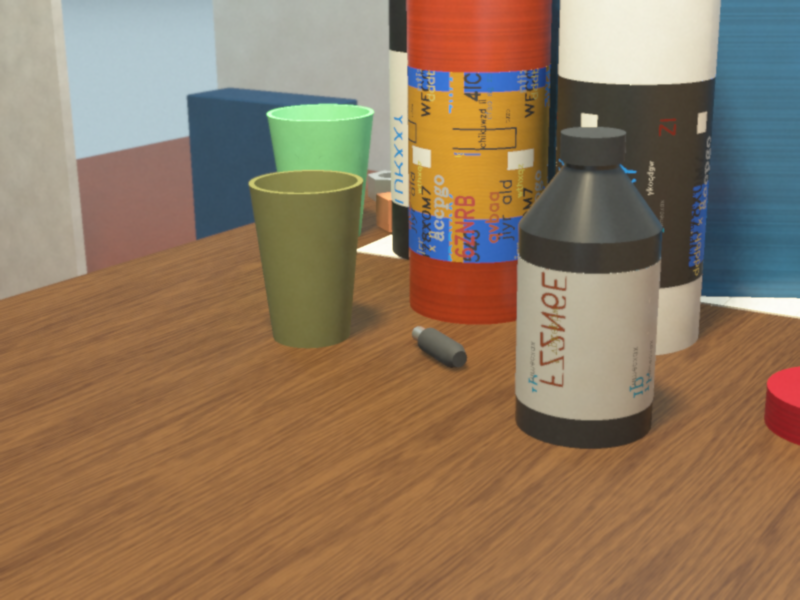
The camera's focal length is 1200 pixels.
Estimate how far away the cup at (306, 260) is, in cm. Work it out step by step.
Real span: about 11.0 cm
Edges: (306, 170), (306, 347)
Apparent span = 347 - 170 = 177 px
Depth = focal length * real span / apparent span = 1200 * 11.0 / 177 = 74.6 cm
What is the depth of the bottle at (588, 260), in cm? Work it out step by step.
Real span: about 15.2 cm
Edges: (579, 448), (595, 127)
Apparent span = sqrt((595 - 579)^2 + (448 - 127)^2) = 321 px
Depth = focal length * real span / apparent span = 1200 * 15.2 / 321 = 56.8 cm
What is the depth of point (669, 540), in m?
0.49
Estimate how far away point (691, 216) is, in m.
0.67
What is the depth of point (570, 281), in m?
0.55
